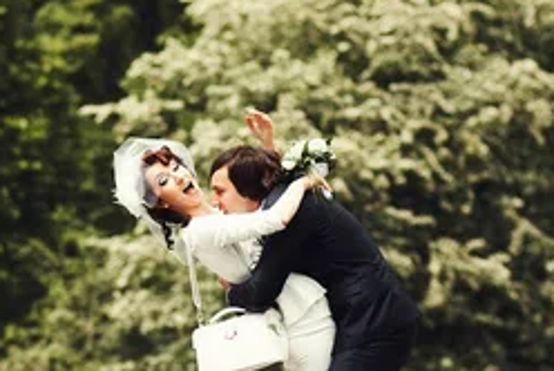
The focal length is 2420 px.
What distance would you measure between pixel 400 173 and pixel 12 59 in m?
8.19

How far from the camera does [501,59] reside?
106 feet

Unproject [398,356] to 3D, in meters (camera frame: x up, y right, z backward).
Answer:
(-0.76, 0.54, -10.82)

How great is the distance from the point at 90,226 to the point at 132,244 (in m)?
3.58

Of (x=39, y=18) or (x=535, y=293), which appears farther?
(x=39, y=18)

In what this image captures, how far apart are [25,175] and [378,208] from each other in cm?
723

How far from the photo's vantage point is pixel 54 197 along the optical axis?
122ft

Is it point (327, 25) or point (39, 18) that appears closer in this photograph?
point (327, 25)

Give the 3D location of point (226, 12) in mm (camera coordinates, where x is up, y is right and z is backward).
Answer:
(2347, -682, -32822)

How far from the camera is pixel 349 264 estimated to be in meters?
10.8

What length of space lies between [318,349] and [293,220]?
0.60m

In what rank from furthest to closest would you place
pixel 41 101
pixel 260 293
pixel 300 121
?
pixel 41 101
pixel 300 121
pixel 260 293

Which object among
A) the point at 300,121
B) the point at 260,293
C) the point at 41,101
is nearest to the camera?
the point at 260,293

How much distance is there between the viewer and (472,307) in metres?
32.6

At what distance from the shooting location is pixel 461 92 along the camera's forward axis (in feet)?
105

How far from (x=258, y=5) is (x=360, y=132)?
7.77 feet

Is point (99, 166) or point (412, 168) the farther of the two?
point (99, 166)

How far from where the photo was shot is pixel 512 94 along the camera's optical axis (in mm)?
31699

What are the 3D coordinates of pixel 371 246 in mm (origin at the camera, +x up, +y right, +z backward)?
(-278, 429, -10960)

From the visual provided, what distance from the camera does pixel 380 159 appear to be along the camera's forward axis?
30504 mm

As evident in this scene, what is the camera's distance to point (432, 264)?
31.2m

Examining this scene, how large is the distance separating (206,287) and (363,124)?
295 cm

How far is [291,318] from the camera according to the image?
10.8 metres
